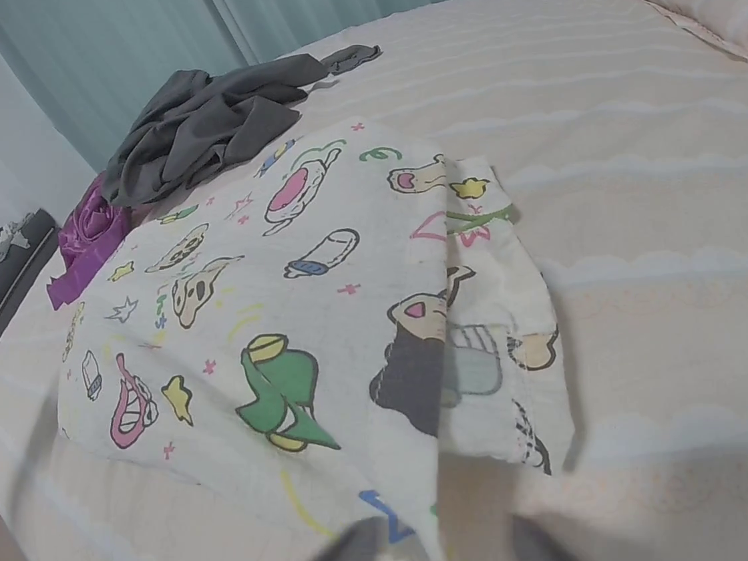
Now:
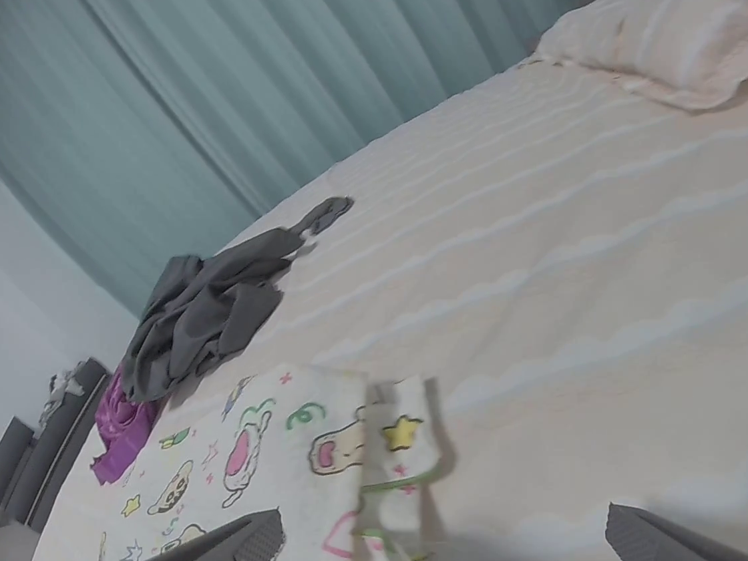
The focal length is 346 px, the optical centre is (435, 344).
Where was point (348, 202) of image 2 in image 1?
[376, 52]
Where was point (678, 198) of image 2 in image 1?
[711, 100]
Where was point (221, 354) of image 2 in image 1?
[225, 162]
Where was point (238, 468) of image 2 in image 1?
[289, 201]
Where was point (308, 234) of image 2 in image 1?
[329, 73]
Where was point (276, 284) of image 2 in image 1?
[293, 108]
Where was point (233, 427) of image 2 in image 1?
[279, 174]
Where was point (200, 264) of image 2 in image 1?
[209, 80]
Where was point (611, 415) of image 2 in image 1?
[655, 202]
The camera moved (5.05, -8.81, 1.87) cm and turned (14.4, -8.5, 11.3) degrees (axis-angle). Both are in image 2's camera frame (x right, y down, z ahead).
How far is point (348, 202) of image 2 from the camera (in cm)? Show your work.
Match in image 1: (376, 52)
Lens distortion: too large to triangulate
Depth by eye ≈ 57.2 cm
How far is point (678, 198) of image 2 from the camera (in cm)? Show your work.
Match in image 1: (711, 100)
Lens distortion: too large to triangulate
Depth by eye ≈ 18.6 cm
